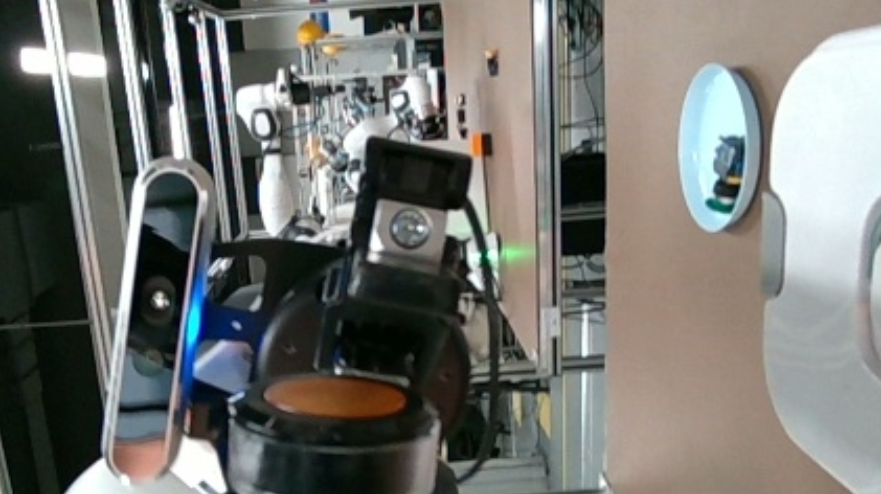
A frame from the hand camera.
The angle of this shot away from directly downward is 86°.
